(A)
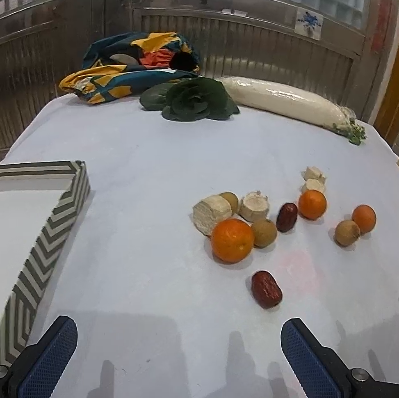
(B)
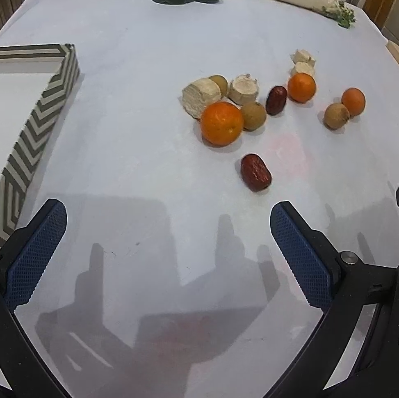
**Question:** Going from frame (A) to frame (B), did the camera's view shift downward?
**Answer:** Yes.

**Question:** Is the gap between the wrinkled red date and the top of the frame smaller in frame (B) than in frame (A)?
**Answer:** Yes.

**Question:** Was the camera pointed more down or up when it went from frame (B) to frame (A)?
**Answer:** Up.

